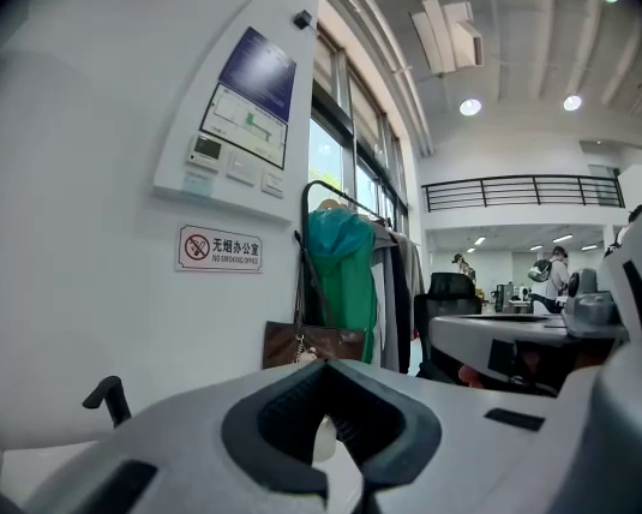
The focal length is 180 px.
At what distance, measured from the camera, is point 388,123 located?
3.707 m

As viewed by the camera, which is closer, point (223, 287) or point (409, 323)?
point (223, 287)

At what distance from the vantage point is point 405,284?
75.8cm

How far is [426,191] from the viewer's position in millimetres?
4796

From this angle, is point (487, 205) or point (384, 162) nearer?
point (384, 162)

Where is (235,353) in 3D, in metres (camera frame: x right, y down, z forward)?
(-0.247, 0.276, 0.452)

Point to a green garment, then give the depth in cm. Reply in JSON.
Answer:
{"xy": [347, 288], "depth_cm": 70.2}

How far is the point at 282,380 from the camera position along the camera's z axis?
0.077 m

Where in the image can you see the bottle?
(323, 442)

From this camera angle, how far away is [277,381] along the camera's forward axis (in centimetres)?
7.5

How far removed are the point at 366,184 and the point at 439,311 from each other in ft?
5.838

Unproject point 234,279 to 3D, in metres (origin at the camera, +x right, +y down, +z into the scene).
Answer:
(-0.244, 0.060, 0.480)

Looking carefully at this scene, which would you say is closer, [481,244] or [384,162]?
[384,162]

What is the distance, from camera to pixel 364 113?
9.333 feet

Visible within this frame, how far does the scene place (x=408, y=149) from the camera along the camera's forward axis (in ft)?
13.602

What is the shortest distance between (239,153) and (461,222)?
219.94 inches

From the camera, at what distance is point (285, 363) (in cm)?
50.0

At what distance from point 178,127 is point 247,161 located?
207mm

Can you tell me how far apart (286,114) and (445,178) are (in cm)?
572.0
